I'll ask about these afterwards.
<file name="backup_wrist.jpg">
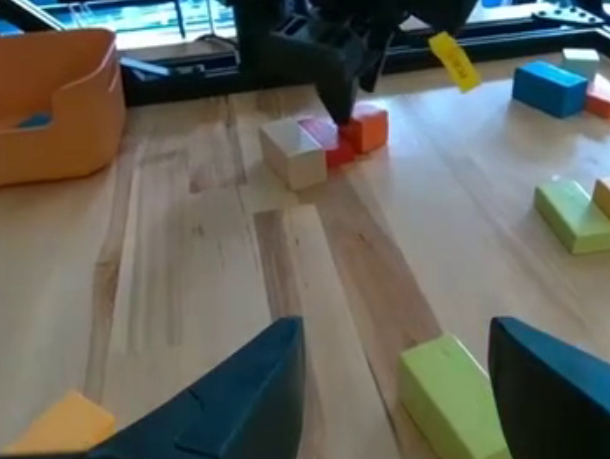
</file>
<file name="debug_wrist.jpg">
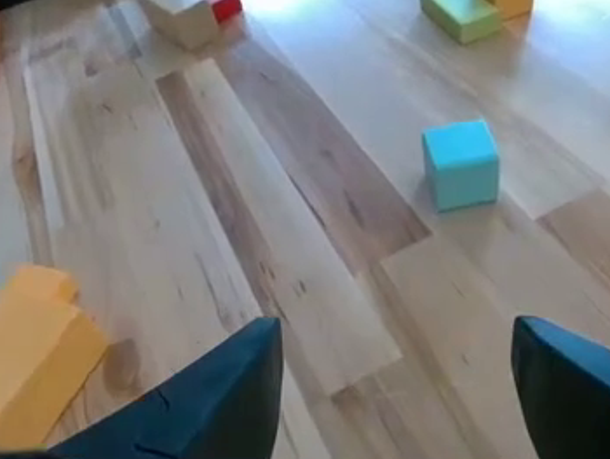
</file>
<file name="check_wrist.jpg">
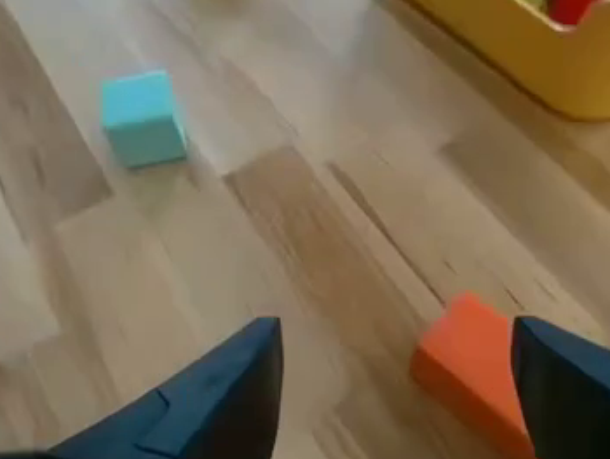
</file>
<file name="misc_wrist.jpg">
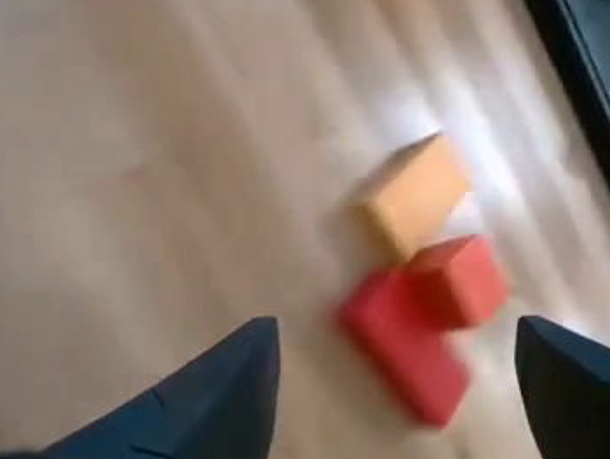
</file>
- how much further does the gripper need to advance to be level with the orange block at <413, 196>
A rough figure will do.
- approx. 13 cm
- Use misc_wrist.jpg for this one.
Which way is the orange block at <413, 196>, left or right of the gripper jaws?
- right
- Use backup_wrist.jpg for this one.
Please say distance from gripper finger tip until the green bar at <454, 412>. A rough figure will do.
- approx. 13 cm
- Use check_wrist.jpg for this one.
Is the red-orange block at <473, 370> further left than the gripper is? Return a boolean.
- false
